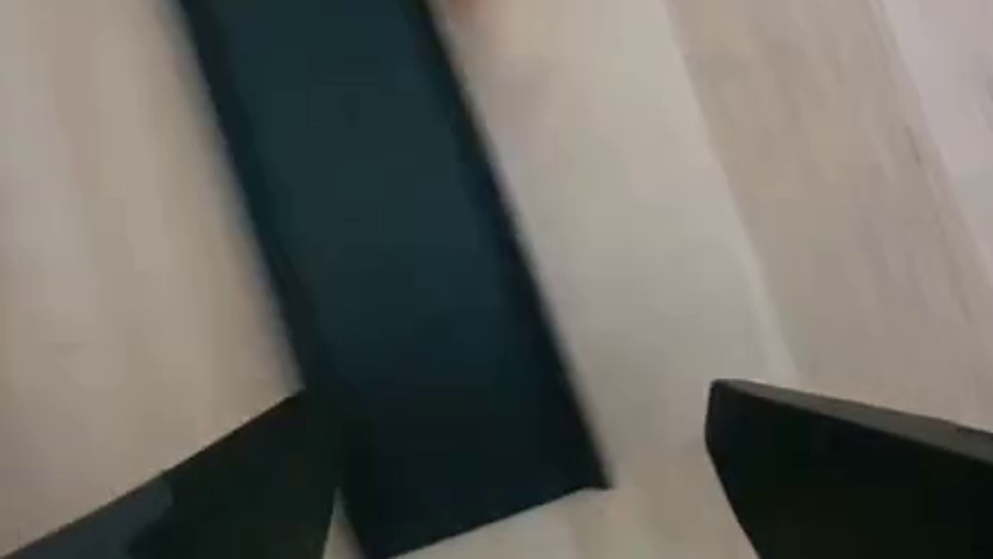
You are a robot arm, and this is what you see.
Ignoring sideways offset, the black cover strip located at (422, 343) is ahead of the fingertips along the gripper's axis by 4 centimetres.
